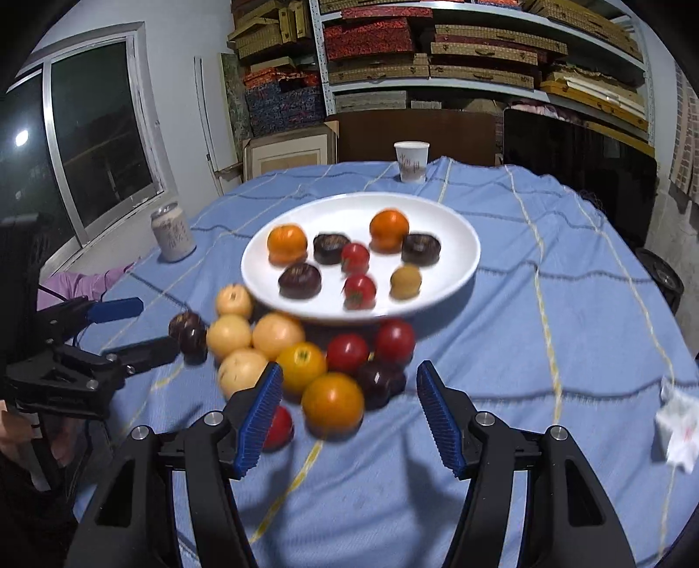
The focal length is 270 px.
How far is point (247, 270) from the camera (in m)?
0.260
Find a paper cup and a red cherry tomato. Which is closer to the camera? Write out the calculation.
Paper cup: at (411, 152), depth: about 46.8 cm
Red cherry tomato: at (348, 351), depth: about 18.1 cm
Depths: 18.1 < 46.8
Closer: red cherry tomato
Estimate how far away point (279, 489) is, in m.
0.128
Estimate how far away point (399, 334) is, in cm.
18.8
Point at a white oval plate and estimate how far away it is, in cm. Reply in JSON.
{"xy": [348, 213], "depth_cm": 37.2}
